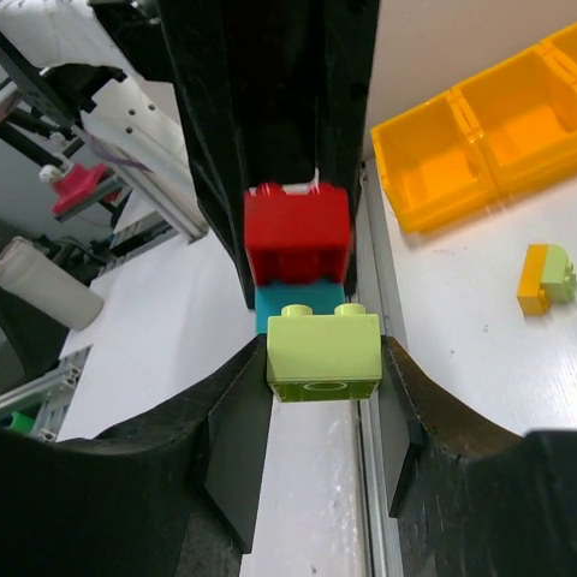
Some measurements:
If a tool must reach the pale green brick at pixel (x=322, y=349) from the side not facing the yellow-and-green lego at pixel (x=547, y=280), is that right or left, from the camera's view?
A) left
B) right
A
To keep the teal brick at pixel (x=275, y=298) from colliding with the yellow-and-green lego at pixel (x=547, y=280), which sideways direction in the image should it not be moved, right or left?
A) left
B) right
B
If a sonar at the camera pinged, whose echo would come back first, the yellow-and-green lego at pixel (x=547, y=280) or the pale green brick at pixel (x=322, y=349)?
A) the pale green brick
B) the yellow-and-green lego
A
If this scene were split into depth-ordered layers for compositing, would the layer for the yellow-and-green lego at pixel (x=547, y=280) sit below the layer for the teal brick at pixel (x=275, y=298)?
A) yes
B) no
A
